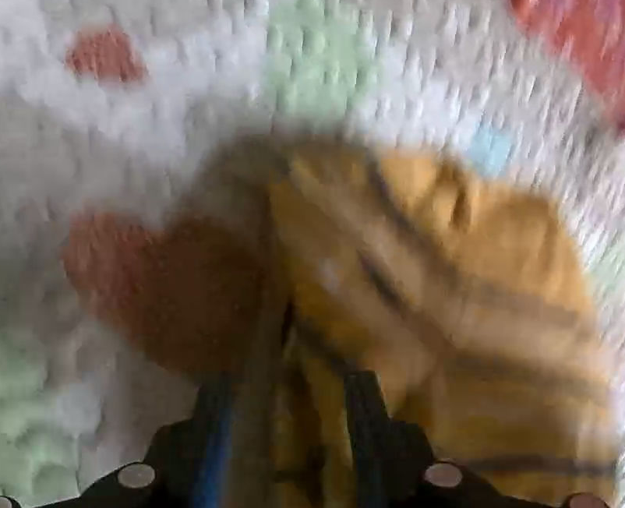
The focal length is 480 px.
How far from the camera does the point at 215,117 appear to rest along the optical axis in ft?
0.784

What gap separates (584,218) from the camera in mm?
485

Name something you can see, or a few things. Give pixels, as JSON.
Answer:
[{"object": "garment", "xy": [450, 280]}]

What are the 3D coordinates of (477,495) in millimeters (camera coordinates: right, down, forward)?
(29, 42, 72)

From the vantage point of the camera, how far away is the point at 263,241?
22.2 cm

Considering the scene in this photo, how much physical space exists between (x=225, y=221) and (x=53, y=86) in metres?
0.103

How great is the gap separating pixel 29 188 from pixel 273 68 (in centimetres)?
17.6

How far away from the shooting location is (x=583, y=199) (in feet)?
1.548

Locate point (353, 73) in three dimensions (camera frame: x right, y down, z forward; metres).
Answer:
(0.030, -0.127, 0.321)

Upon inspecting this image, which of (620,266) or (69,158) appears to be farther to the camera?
(620,266)

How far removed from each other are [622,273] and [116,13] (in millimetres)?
606

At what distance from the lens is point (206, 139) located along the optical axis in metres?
0.229

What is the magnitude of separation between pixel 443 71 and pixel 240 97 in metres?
0.200

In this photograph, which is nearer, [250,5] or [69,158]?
[69,158]

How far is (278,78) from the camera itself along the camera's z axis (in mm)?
281

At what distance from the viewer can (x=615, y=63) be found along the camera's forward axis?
382mm

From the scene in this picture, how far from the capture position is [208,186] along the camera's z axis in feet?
0.711

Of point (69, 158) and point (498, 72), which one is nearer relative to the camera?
point (69, 158)
